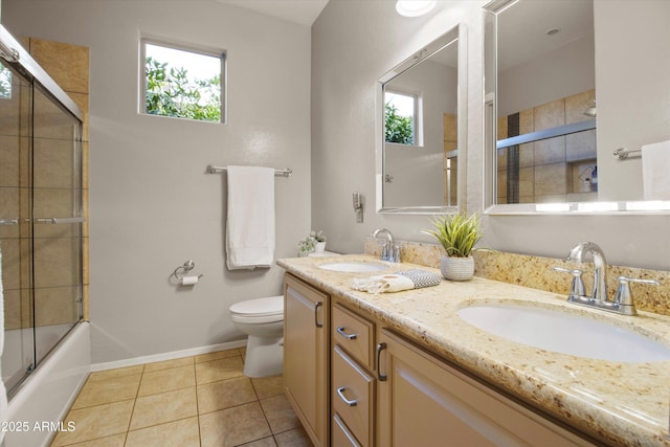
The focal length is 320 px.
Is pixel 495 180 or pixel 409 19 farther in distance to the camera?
pixel 409 19

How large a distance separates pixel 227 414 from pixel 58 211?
1.50 metres

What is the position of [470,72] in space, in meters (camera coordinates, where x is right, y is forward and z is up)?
(0.56, 1.30, 0.62)

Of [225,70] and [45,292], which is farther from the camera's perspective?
[225,70]

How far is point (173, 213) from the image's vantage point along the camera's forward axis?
238 cm

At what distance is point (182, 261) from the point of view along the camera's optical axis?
94.6 inches

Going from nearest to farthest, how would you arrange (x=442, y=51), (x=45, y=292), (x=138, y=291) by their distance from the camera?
1. (x=442, y=51)
2. (x=45, y=292)
3. (x=138, y=291)

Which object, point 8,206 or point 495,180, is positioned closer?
point 495,180

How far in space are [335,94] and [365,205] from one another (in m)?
0.96

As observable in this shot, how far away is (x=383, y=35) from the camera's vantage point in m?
1.84

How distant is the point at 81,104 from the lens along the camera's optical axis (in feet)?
6.93

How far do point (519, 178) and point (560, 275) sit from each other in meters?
0.36

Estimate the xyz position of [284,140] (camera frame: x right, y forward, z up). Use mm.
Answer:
(-441, 2738, 718)

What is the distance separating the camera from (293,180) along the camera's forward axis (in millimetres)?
2777

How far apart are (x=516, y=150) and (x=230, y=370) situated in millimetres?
2154

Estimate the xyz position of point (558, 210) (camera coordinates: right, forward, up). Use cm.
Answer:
(70, 98, 4)

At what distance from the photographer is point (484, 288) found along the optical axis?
102 centimetres

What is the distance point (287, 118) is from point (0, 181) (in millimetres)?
1865

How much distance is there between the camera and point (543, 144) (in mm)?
1045

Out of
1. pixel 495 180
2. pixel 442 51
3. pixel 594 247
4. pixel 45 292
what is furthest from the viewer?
pixel 45 292

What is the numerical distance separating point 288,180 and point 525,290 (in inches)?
83.3

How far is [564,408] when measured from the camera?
0.41 meters

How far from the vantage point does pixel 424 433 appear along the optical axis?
689mm
